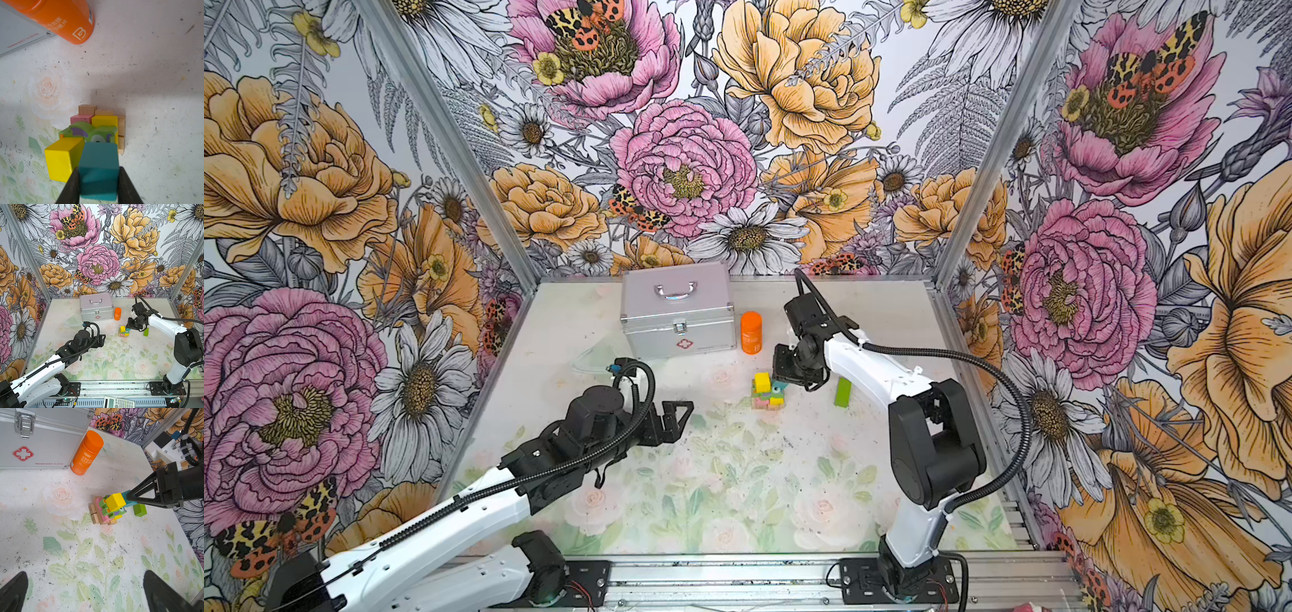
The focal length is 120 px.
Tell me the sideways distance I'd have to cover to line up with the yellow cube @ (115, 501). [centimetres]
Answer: Right: 6.7 centimetres.
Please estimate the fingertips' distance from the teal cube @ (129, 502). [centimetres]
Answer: Approx. 23.4 centimetres.
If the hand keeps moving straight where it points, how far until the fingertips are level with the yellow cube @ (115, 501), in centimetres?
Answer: Approx. 18.7 centimetres.
